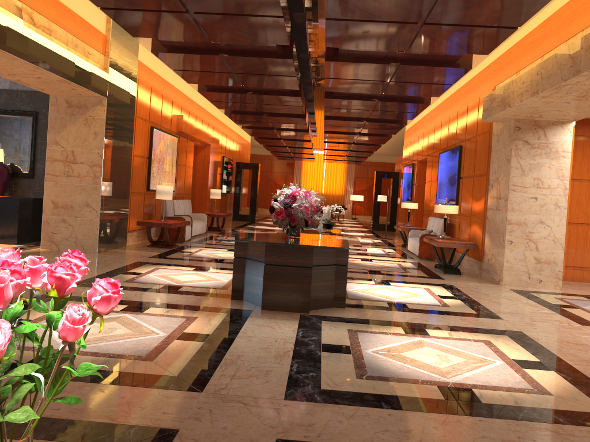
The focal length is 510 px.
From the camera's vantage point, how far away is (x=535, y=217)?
27.2 feet

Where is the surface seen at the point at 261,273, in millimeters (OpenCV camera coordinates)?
(-374, 811, 5660)

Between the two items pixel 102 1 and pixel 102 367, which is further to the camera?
pixel 102 1

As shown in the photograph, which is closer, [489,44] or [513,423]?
[513,423]

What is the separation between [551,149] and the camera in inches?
325

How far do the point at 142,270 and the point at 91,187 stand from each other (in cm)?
239

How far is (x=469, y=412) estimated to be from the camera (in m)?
3.12

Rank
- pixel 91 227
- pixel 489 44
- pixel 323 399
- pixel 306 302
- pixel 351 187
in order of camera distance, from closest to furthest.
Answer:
pixel 323 399 → pixel 306 302 → pixel 489 44 → pixel 91 227 → pixel 351 187

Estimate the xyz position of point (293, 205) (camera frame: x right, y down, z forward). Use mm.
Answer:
(-17, 59, 5863)

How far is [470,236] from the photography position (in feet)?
33.2

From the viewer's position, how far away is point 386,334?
481cm

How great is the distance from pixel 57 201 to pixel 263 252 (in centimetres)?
516

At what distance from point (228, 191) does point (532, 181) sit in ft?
47.1

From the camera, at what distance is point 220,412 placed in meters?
2.88

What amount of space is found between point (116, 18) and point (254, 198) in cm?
1552

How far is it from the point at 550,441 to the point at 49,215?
28.0ft

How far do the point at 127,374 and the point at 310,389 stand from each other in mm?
1203

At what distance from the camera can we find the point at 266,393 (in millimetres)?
3194

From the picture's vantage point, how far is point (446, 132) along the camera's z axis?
12750 millimetres

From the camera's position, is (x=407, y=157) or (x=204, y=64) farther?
(x=407, y=157)

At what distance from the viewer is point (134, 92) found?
10.2m

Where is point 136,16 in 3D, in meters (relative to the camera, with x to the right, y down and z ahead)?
(-1.91, -2.22, 6.17)

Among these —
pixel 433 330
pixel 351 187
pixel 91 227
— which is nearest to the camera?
pixel 433 330
